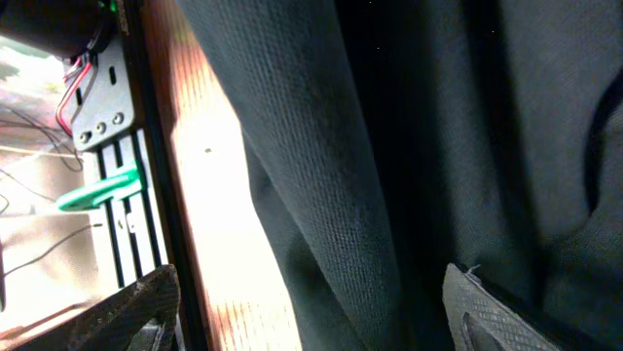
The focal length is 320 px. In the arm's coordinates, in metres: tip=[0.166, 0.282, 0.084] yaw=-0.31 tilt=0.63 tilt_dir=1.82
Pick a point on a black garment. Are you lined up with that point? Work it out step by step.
Black garment: pixel (429, 110)
Where the gripper would land if lowered straight down: (323, 280)
Gap right in the picture ~ 0.036 m
Gap up in the picture ~ 0.075 m
Picture right, in the arm's axes = (cos(yaw), sin(yaw)) = (cos(-0.31), sin(-0.31)) = (0.952, -0.305)
Picture up, in the arm's axes = (-sin(yaw), cos(yaw)) = (0.305, 0.952)
Move = gap right * picture right + gap up * picture up = 0.036 * (0.952, -0.305) + 0.075 * (0.305, 0.952) = (0.057, 0.060) m
Goal = tip + move = (0.166, 0.282) + (0.057, 0.060) = (0.223, 0.342) m
Distance to move = sqrt(0.057**2 + 0.060**2) = 0.083 m
Lined up (within 0.02 m)? 0.083 >= 0.02, so no
